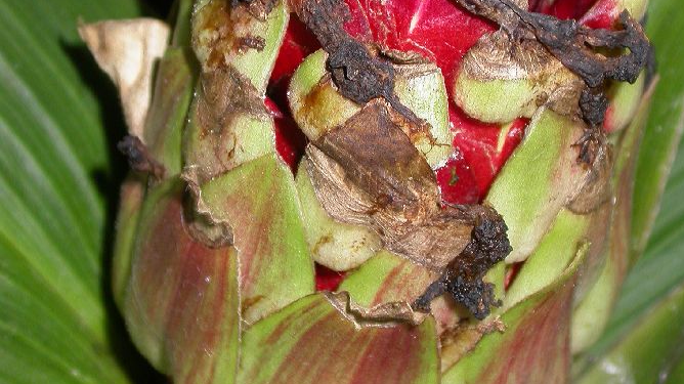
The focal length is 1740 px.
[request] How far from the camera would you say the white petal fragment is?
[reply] 0.229 m
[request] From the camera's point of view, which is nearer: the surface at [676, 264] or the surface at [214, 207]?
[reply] the surface at [214, 207]
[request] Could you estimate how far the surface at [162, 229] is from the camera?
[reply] 0.208 m
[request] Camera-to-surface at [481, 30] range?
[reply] 0.200 m
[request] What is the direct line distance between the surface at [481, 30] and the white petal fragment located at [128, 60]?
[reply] 0.053 m
